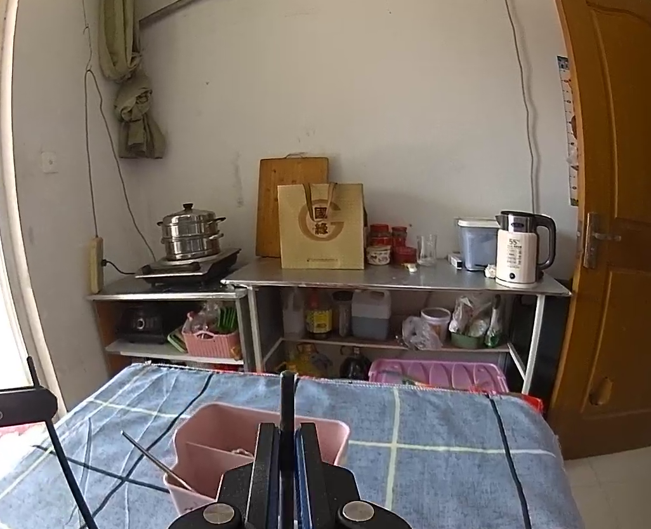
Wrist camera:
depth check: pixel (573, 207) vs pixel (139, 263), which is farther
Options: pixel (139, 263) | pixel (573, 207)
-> pixel (139, 263)
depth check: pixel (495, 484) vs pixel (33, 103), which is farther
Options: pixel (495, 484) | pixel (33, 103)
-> pixel (33, 103)
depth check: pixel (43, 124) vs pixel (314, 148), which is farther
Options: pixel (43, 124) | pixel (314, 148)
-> pixel (314, 148)
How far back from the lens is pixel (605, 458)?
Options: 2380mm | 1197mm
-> 1197mm
